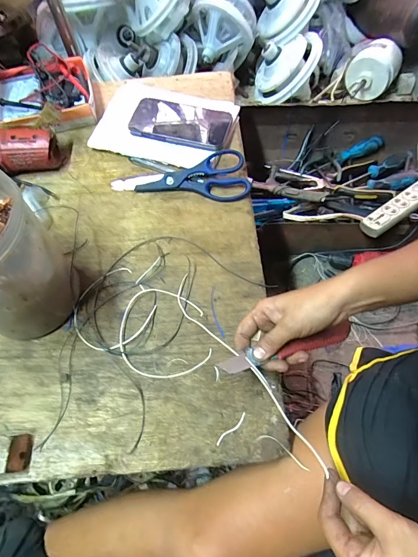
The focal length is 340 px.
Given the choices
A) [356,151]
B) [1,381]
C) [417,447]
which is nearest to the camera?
[417,447]

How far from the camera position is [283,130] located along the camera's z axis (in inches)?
31.99

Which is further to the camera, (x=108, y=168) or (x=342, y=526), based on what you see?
(x=108, y=168)

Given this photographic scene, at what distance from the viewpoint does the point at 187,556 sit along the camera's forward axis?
361mm

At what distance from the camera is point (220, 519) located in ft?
1.233

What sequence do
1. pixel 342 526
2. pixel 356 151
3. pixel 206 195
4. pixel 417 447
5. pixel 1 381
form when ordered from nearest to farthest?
pixel 342 526, pixel 417 447, pixel 1 381, pixel 206 195, pixel 356 151

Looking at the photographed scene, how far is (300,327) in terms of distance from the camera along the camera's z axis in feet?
1.147

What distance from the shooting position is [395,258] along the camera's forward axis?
0.364m

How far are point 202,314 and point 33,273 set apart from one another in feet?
0.662

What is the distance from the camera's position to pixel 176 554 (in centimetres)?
37.1

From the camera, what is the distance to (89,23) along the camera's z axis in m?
0.755

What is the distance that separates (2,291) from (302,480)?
373 mm

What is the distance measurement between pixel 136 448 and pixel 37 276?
0.729ft

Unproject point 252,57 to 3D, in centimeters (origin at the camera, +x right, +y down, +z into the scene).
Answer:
(10.6, -56.0, 91.0)

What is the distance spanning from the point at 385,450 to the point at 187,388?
0.228m

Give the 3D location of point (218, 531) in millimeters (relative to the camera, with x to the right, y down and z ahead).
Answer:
(8, 281, 368)

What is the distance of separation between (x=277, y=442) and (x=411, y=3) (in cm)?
86.4

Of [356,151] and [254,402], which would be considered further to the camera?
[356,151]

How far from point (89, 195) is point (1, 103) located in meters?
0.216

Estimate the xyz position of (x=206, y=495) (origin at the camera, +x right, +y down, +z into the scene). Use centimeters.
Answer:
(-0.5, 26.6, 40.8)

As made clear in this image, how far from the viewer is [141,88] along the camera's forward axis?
64.4 cm

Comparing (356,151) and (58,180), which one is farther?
(356,151)

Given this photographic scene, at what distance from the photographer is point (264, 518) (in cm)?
36.8
